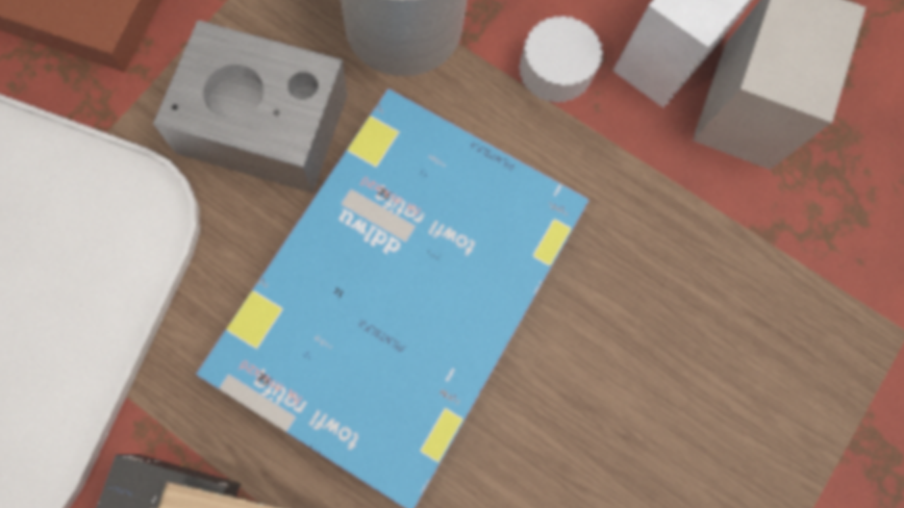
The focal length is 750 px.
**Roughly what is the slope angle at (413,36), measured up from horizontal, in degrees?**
89

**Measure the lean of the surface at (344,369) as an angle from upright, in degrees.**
90

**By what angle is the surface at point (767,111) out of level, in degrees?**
89

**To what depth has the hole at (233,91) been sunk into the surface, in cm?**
1.6

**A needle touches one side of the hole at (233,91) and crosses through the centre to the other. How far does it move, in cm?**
4.2

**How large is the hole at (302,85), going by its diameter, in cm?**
2.2

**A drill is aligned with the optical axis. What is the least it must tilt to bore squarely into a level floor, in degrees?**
15

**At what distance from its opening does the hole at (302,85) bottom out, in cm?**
2.1

